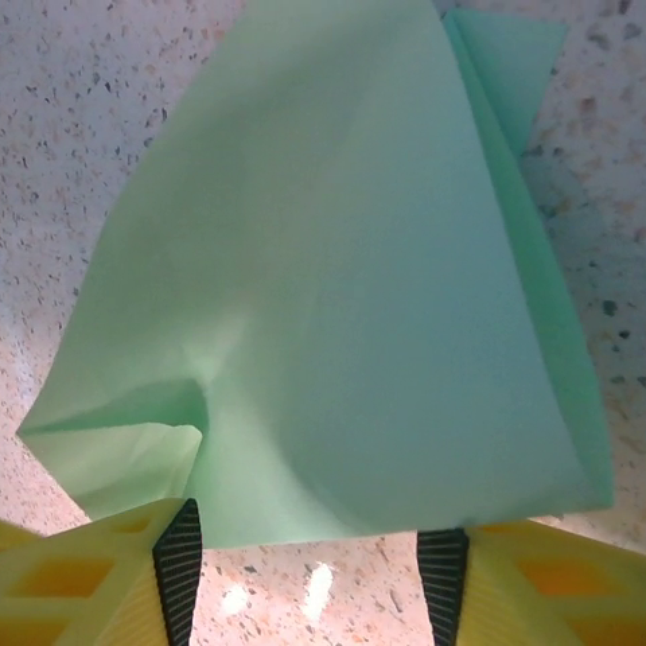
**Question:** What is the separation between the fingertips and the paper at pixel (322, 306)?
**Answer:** approximately 2.0 in

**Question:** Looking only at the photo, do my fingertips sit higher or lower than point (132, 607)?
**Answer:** higher

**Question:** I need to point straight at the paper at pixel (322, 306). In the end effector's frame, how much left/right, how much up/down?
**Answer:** right: 0.1 in, up: 0.8 in

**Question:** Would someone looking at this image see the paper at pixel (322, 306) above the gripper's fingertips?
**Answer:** yes

